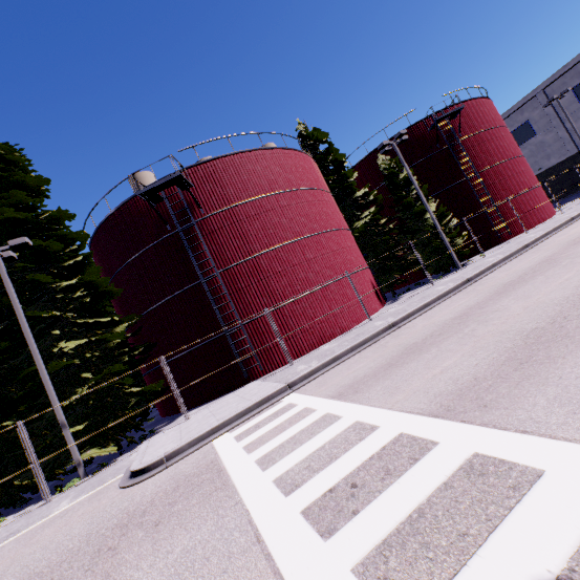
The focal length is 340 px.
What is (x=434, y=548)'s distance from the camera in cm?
297

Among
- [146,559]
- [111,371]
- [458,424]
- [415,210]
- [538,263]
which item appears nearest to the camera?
[458,424]

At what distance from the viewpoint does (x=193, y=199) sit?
61.3ft

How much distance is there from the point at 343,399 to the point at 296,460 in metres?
2.40

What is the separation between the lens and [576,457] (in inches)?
122

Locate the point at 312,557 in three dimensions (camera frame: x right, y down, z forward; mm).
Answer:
(234, 2770, 3619)

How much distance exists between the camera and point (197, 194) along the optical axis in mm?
18707

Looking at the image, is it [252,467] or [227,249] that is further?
[227,249]

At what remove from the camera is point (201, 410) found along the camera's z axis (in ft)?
51.2

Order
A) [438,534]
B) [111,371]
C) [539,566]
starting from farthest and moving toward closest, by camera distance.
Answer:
[111,371], [438,534], [539,566]

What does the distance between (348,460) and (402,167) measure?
2520 cm

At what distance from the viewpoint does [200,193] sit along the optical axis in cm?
1871

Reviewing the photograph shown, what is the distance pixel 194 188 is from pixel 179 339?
27.7 ft

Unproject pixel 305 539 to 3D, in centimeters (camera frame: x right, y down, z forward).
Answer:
(18, 282, 394)

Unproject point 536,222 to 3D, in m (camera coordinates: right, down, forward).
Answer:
(20.42, -5.60, 26.73)

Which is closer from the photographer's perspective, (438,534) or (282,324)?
(438,534)

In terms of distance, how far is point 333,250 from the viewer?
2090 cm

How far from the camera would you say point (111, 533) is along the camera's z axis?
716 cm

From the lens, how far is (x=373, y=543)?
11.0 ft

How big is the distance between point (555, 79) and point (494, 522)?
2373 inches

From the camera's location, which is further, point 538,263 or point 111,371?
point 111,371

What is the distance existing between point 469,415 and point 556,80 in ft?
195

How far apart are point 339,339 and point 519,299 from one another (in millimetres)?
9777
